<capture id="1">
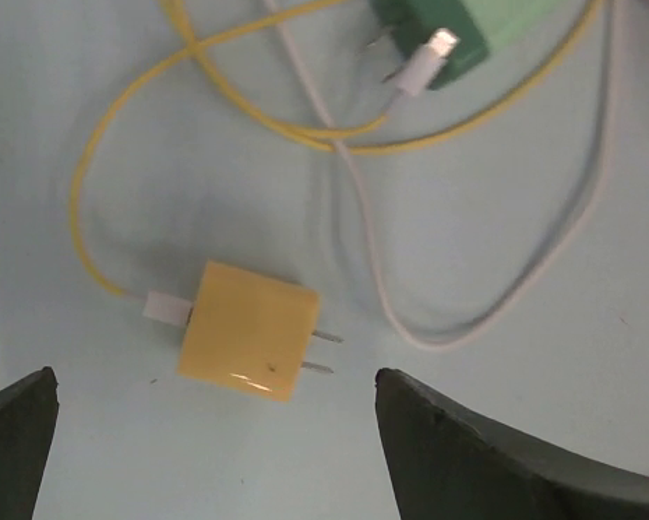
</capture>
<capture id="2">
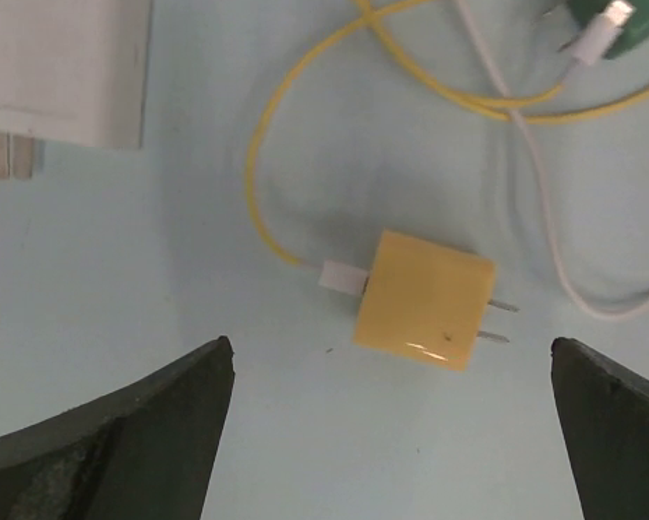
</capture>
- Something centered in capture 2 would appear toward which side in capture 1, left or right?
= left
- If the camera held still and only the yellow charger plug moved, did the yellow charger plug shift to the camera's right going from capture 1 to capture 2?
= yes
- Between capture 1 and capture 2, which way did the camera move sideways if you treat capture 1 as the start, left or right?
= left
